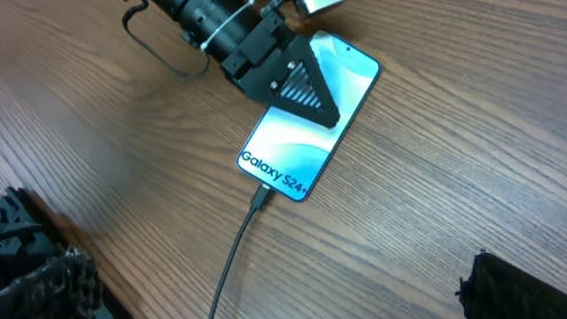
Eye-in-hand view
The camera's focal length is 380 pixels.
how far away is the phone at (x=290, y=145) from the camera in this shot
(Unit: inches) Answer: Approximately 14.6 in.
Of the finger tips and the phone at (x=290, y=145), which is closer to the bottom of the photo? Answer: The finger tips.
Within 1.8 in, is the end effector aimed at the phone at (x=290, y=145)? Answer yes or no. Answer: No.
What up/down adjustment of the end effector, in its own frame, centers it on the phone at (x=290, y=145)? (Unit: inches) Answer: 3.7 in down.
